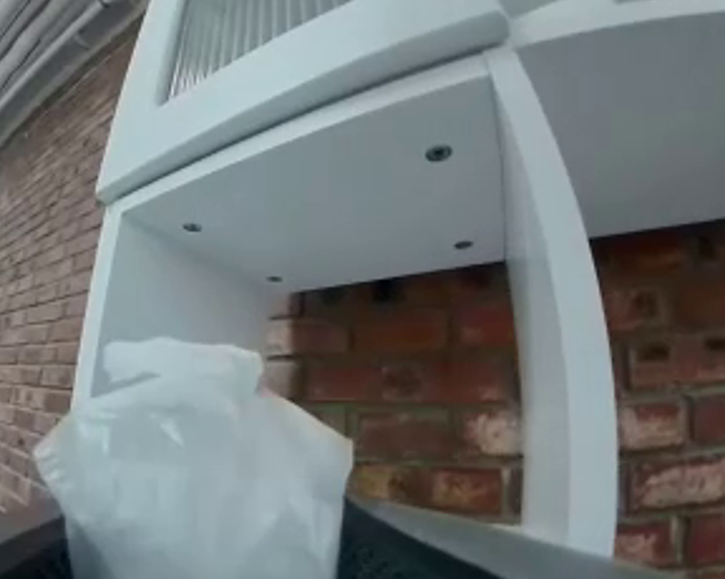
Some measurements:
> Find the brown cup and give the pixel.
not in this picture
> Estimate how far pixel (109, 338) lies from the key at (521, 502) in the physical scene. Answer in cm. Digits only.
not in the image
